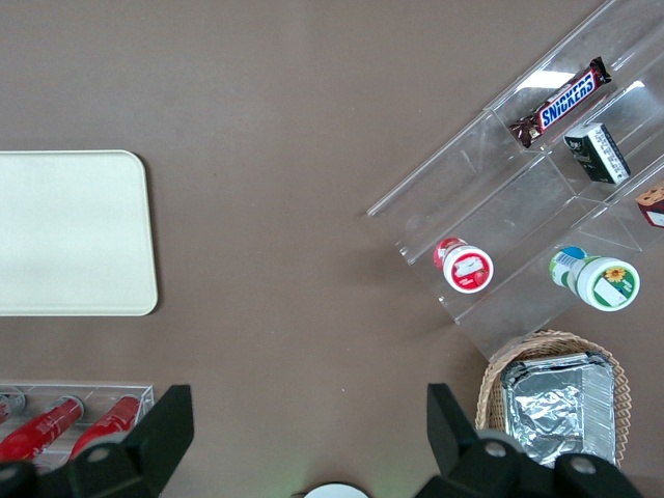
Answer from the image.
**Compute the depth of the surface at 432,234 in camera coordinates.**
0.610 m

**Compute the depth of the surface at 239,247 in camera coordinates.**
0.631 m

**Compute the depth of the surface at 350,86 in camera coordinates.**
0.575 m

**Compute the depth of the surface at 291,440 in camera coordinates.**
0.698 m

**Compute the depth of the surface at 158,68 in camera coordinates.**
0.582 m

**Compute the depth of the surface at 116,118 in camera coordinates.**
0.599 m

